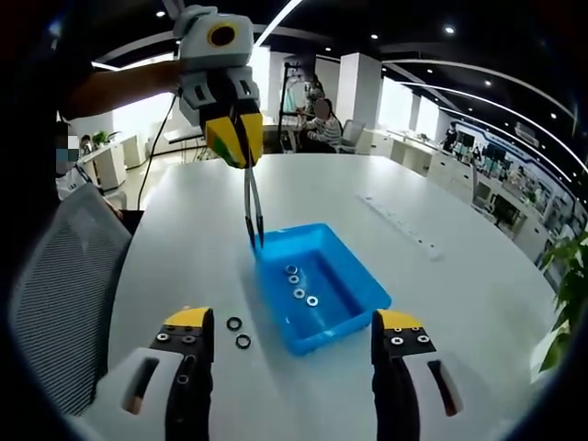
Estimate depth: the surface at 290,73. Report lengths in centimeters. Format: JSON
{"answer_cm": 155.7}

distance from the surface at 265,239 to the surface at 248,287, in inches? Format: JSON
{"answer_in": 2.8}

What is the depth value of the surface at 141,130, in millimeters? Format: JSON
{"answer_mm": 2777}

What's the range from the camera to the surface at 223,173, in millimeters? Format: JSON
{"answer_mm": 607}

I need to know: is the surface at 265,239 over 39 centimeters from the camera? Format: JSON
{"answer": false}

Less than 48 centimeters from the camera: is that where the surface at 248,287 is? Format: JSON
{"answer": true}

